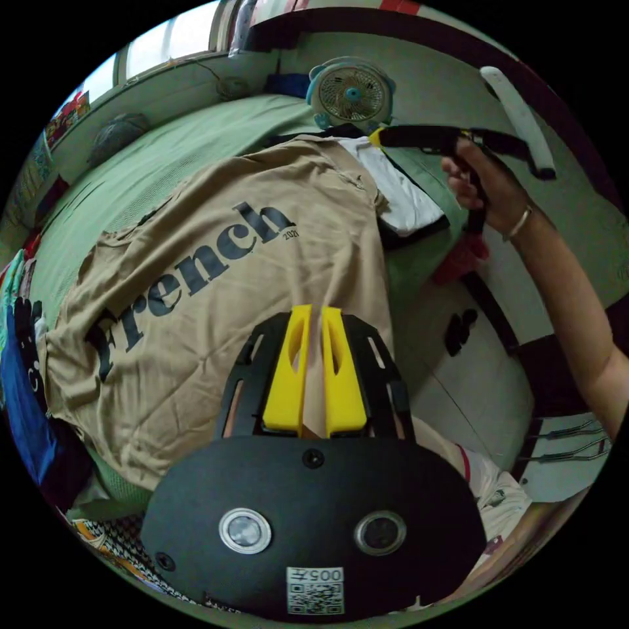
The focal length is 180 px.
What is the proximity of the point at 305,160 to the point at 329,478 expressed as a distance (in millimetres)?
457

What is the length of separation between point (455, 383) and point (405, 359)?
402 mm

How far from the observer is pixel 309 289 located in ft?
0.842

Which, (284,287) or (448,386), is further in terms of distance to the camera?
(448,386)

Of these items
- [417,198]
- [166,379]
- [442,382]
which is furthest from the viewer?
[442,382]

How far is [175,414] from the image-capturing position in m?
0.186

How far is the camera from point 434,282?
37.55 inches

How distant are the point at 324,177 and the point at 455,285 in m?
1.119

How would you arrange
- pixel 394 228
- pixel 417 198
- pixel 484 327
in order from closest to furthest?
pixel 394 228, pixel 417 198, pixel 484 327

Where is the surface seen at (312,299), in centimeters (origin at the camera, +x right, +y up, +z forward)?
(-0.9, 2.9, 25.4)

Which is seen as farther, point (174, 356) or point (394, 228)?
point (394, 228)

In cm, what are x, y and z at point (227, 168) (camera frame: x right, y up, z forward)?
(-19.1, 31.3, 27.6)

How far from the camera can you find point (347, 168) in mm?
287

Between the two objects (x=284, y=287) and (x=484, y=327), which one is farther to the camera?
(x=484, y=327)

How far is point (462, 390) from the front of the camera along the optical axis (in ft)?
2.817

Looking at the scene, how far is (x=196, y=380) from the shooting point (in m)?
0.202

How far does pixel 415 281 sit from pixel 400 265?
57 mm

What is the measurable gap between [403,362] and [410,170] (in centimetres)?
79.4

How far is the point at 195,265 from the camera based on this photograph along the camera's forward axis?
0.248 meters

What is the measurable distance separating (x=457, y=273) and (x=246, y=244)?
100.9 centimetres

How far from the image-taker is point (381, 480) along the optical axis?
0.040 metres

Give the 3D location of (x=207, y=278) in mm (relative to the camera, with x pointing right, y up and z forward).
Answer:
(-169, 62, 244)

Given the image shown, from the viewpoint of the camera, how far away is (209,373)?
0.683 ft
